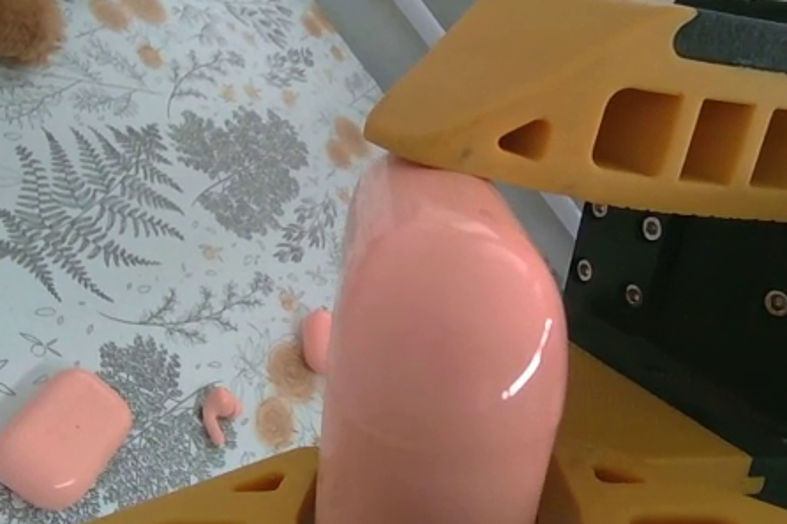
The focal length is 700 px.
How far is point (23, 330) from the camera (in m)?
0.33
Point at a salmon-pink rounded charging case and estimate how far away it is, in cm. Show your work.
Position in the image: (50, 456)
Edges: (25, 405), (97, 475)
Apparent size = √((97 − 25)² + (475 − 405)²) = 100 px
Real size ≈ 4.3 cm
Distance from the camera = focal length × real size / apparent size = 700 × 4.3 / 100 = 30.1 cm
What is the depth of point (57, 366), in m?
0.33
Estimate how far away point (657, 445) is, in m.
0.11
